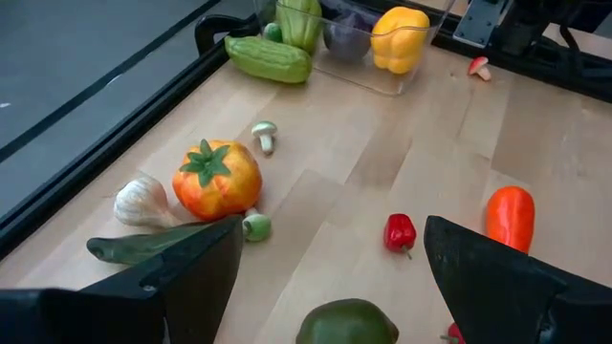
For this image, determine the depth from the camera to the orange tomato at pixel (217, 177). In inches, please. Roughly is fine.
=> 11in, roughly.
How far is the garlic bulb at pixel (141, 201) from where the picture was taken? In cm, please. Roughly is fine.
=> Maybe 28cm.
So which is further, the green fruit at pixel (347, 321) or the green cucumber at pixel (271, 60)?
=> The green cucumber, I'd say.
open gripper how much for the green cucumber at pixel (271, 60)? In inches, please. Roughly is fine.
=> Somewhere near 2in.
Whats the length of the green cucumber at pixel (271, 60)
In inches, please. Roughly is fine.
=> I make the green cucumber at pixel (271, 60) about 5in.
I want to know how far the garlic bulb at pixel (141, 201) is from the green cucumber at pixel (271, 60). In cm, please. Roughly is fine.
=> I get 24cm.
